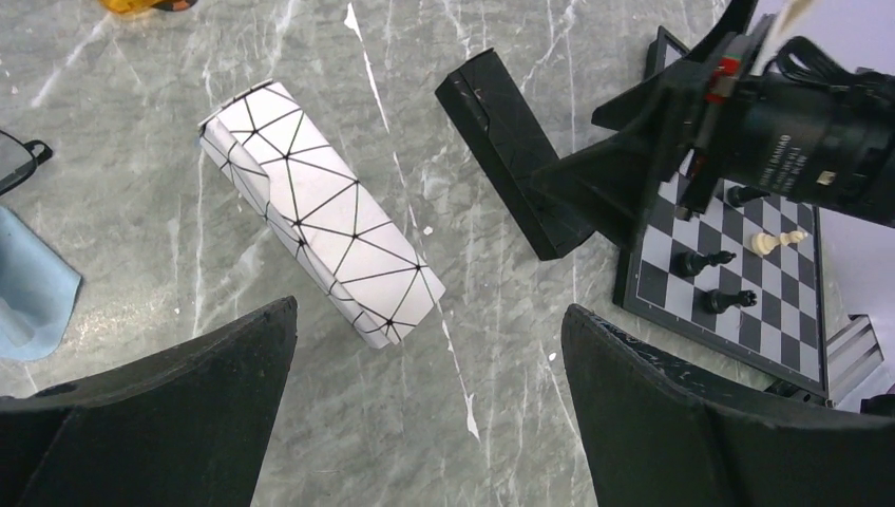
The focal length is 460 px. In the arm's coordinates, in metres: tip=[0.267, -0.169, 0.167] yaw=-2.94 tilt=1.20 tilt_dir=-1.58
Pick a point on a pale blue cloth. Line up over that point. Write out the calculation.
Pale blue cloth: at (38, 280)
Where the gripper would land: (316, 340)
Offset right in the image ≈ -0.137 m
Offset up in the image ≈ 0.022 m
Image right, in the arm's axes = (cos(yaw), sin(yaw)) = (cos(-2.94), sin(-2.94)) = (-0.980, -0.200)
Image up, in the arm's axes = (-sin(yaw), cos(yaw)) = (0.200, -0.980)
Move = offset right × image right + offset up × image up = -0.137 × (-0.980, -0.200) + 0.022 × (0.200, -0.980) = (0.139, 0.006) m
Target = tip + move = (0.267, -0.169) + (0.139, 0.006) = (0.406, -0.163) m
Length of the move = √(0.139² + 0.006²) = 0.139 m
Lined up before moving (within 0.02 m)? 0.139 ≥ 0.02, so no
